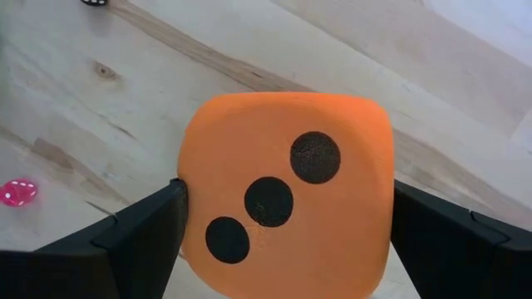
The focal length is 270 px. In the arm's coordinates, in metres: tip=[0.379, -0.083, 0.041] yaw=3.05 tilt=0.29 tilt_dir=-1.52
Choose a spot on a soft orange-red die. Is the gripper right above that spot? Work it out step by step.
Soft orange-red die: at (285, 169)
Going straight down, the gripper lands at: (291, 193)
Error right in the picture ≈ -0.002 m
Error up in the picture ≈ 0.013 m
Picture right, in the arm's axes = (cos(yaw), sin(yaw)) = (cos(3.05), sin(3.05)) = (-0.996, 0.091)
Picture up, in the arm's axes = (-sin(yaw), cos(yaw)) = (-0.091, -0.996)
Move = error right × picture right + error up × picture up = -0.002 × (-0.996, 0.091) + 0.013 × (-0.091, -0.996) = (0.001, -0.013) m
Target = tip + move = (0.379, -0.083) + (0.001, -0.013) = (0.380, -0.096) m
Distance to move = √(0.001² + (-0.013)²) = 0.013 m
Lined up (within 0.02 m)? 0.013 < 0.02, so yes
